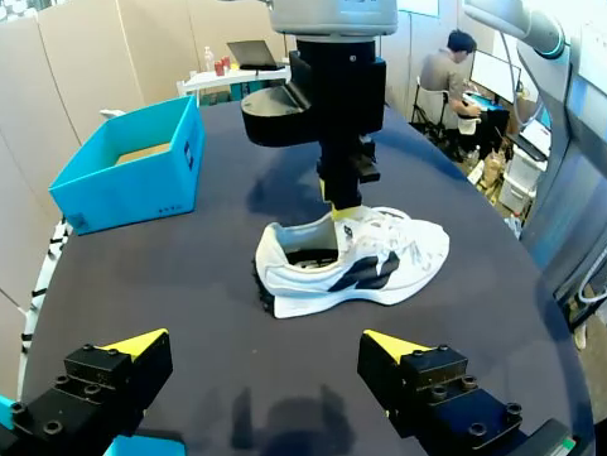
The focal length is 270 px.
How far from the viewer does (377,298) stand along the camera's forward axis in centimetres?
34.2

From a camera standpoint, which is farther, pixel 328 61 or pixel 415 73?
pixel 415 73

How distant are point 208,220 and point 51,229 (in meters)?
1.98

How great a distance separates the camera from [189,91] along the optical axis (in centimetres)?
166.5

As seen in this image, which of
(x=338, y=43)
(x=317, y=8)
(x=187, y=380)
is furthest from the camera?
(x=187, y=380)

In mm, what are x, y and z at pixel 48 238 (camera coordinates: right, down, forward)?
(-1922, 66, 1336)

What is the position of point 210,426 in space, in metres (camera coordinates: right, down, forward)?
(-0.099, 0.229, 0.231)

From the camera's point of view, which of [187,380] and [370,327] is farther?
[370,327]

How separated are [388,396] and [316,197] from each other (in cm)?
45.2

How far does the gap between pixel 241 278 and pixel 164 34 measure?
254.0 cm

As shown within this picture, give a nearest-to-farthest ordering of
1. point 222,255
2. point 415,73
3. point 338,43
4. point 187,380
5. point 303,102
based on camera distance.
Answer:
1. point 338,43
2. point 303,102
3. point 187,380
4. point 222,255
5. point 415,73

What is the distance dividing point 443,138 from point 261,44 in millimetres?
1705

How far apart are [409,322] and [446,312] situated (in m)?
0.06

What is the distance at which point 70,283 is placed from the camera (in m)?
0.36

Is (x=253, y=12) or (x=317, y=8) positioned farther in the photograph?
(x=253, y=12)

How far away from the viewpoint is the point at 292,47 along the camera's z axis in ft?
6.21

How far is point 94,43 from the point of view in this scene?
1.41 meters

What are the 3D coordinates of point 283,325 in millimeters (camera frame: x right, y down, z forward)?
(-24, 127, 333)

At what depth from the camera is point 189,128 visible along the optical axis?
54.6cm

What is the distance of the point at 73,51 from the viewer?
4.170 ft

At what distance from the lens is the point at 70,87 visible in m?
1.43

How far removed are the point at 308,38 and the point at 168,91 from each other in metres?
2.65

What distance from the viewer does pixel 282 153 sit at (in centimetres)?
63.7
